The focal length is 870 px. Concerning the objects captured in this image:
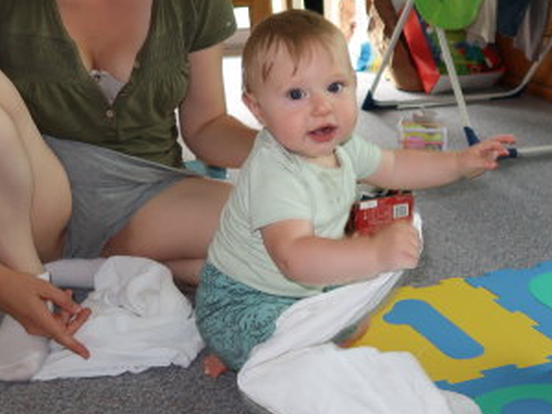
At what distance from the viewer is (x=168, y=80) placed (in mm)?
1321

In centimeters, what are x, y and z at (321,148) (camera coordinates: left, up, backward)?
(-5, 7, -100)

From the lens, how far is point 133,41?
129 centimetres

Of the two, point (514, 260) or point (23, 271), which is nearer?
point (23, 271)

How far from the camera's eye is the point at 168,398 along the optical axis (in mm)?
1162

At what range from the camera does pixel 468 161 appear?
43.3 inches

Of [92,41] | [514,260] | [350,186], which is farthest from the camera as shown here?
[514,260]

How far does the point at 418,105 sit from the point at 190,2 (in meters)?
1.73

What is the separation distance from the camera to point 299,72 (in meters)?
0.96

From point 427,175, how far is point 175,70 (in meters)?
0.43

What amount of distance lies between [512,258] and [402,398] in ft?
2.43

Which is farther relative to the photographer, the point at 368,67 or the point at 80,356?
the point at 368,67

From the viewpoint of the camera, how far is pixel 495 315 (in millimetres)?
1340

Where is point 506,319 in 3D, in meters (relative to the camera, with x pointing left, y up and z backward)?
(-0.35, -0.17, -1.33)

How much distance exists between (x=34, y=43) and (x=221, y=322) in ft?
1.56

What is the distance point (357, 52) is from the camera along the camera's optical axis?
3.90 metres

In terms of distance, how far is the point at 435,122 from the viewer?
2288 millimetres

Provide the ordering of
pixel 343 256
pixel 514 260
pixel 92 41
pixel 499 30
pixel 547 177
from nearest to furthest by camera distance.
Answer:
1. pixel 343 256
2. pixel 92 41
3. pixel 514 260
4. pixel 547 177
5. pixel 499 30

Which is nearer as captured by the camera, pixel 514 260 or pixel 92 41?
pixel 92 41

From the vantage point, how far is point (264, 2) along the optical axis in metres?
2.35

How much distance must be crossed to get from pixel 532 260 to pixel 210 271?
2.26ft

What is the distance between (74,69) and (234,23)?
0.30m

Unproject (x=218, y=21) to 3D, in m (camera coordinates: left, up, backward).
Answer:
(0.09, 0.29, -1.36)
